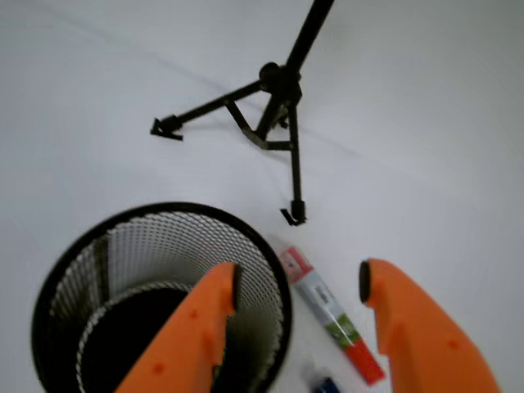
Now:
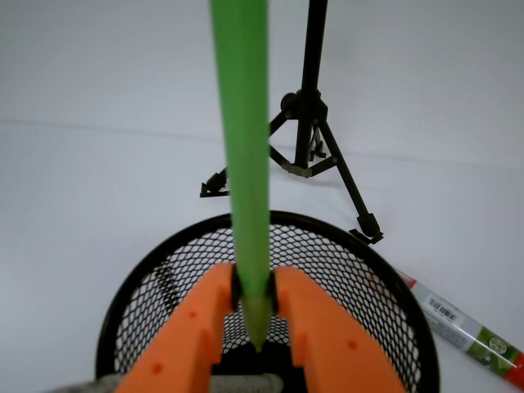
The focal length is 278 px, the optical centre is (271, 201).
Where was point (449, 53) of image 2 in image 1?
[424, 79]
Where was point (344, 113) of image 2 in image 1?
[317, 94]
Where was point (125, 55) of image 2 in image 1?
out of view
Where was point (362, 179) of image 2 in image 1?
[309, 162]
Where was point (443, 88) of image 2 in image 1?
[405, 108]
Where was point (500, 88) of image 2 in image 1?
[448, 126]
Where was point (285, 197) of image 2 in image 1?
[235, 158]
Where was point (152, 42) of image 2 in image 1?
out of view
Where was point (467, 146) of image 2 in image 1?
[402, 163]
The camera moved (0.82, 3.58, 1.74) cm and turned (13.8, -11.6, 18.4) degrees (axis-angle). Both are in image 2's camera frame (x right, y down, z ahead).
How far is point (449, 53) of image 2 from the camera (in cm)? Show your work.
In image 1: (424, 79)
Lens distortion: small
With the camera's turn undone = (424, 79) rotated by (-13.8, 11.6, -18.4) degrees = (447, 91)
Disparity in y = 91 − 53 = 38 px
Pixels from centre = 91 − 201 = -110 px
Depth = (focal length × move down − pixels from centre × move ahead) / disparity = (278 × 3.58 − (-110) × 1.74) / 38 = (995.24 − (-191.4)) / 38 = 1186.64 / 38 = 31.2 cm
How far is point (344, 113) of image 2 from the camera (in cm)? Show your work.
In image 1: (317, 94)
Lens distortion: small
With the camera's turn undone = (317, 94) rotated by (-13.8, 11.6, -18.4) degrees = (346, 144)
Disparity in y = 144 − 113 = 31 px
Pixels from centre = 144 − 201 = -57 px
Depth = (focal length × move down − pixels from centre × move ahead) / disparity = (278 × 3.58 − (-57) × 1.74) / 31 = (995.24 − (-99.18)) / 31 = 1094.42 / 31 = 35.3 cm
